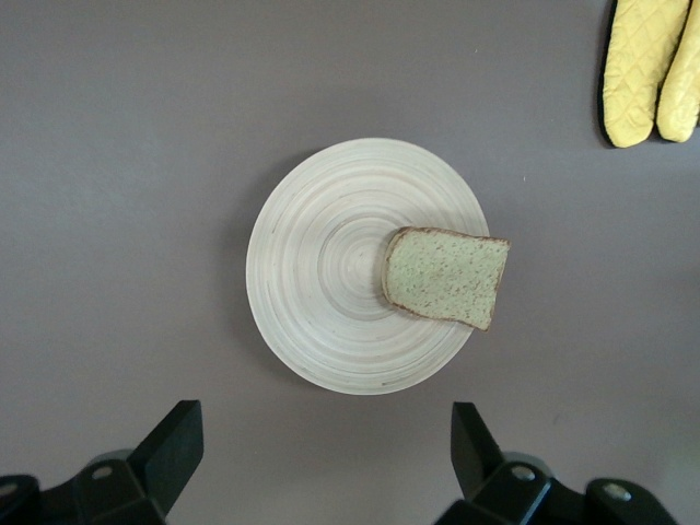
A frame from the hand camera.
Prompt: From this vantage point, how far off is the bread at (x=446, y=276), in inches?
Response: 20.1 in

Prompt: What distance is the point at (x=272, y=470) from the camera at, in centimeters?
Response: 52.7 cm

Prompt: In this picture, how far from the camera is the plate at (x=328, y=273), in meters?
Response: 0.504 m

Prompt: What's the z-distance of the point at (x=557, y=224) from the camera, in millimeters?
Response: 609 mm

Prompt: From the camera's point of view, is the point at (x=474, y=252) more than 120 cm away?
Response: no

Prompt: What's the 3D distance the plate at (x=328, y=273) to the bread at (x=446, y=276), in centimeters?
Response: 14.2 cm

